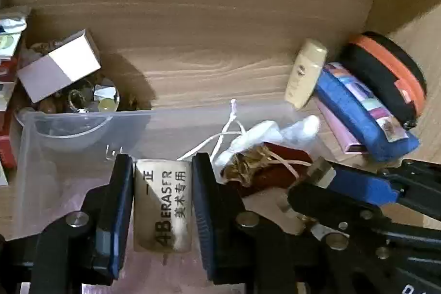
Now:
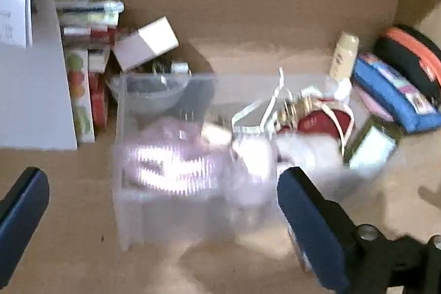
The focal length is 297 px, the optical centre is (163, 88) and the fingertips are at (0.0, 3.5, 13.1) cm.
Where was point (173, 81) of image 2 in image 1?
[94, 116]
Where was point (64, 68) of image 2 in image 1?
out of view
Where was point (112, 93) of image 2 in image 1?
[23, 127]
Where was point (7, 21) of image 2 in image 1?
out of view
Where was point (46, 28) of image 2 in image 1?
out of view
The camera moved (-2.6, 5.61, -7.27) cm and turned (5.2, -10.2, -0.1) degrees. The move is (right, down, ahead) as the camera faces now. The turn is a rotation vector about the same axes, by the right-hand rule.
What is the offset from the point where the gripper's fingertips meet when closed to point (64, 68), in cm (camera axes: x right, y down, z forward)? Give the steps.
Match in image 1: out of view, so can't triangulate
Depth by eye ≈ 27.4 cm
Right of the camera ≈ -9.5 cm
Down from the camera ≈ -1.9 cm
From the fingertips = (right, down, depth) - fingertips = (-9.5, -1.9, 27.4) - (0.0, 3.5, 13.1) = (-9.5, -5.4, 14.3) cm
Between the fingers? no
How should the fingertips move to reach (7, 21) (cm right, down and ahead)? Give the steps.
Match in image 1: out of view, so can't triangulate
Depth by eye ≈ 20.2 cm
Right of the camera ≈ -11.9 cm
Down from the camera ≈ -5.1 cm
From the fingertips = (right, down, depth) - fingertips = (-11.9, -5.1, 20.2) - (0.0, 3.5, 13.1) = (-11.9, -8.6, 7.1) cm
Between the fingers? no
